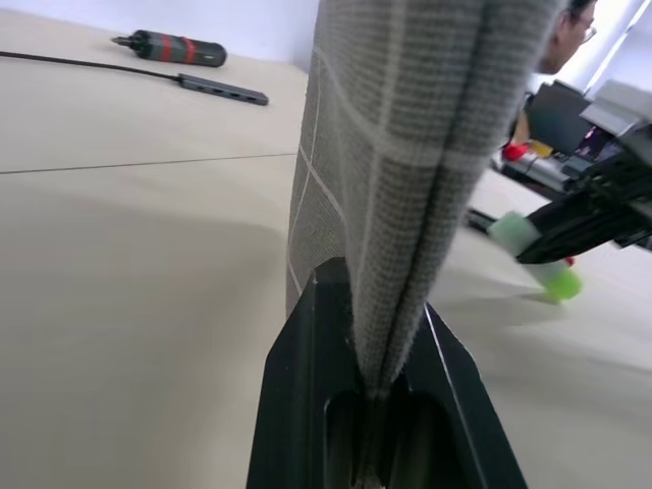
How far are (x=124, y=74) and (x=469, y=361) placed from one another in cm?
47.5

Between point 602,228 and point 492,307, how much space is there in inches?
3.41

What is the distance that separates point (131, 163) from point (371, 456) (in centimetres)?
26.5

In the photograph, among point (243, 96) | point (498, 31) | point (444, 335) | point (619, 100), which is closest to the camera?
point (498, 31)

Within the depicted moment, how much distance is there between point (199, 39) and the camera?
67.6cm

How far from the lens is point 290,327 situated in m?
0.068

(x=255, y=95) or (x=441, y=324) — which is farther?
(x=255, y=95)

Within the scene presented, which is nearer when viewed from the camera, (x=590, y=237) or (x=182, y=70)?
(x=590, y=237)

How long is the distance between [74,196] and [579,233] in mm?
312

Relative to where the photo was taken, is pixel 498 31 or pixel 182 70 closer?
pixel 498 31

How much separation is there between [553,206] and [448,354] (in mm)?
262

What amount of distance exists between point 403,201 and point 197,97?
45.1 cm

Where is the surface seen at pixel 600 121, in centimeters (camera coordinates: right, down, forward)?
(16.6, -7.5, 23.7)

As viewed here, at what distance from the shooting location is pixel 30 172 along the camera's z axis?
224 mm

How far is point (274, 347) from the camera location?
66 millimetres

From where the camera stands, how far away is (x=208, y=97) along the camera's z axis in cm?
46.0

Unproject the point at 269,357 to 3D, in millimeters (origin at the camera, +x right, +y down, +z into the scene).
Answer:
(-9, 18, 64)

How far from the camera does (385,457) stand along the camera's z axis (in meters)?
0.064

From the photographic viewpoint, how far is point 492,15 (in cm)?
4.6

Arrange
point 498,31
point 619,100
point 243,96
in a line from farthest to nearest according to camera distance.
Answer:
1. point 243,96
2. point 619,100
3. point 498,31

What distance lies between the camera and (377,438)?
6.3cm

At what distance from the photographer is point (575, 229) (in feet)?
0.873

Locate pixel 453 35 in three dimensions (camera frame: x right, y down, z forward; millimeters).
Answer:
(15, -25, 47)
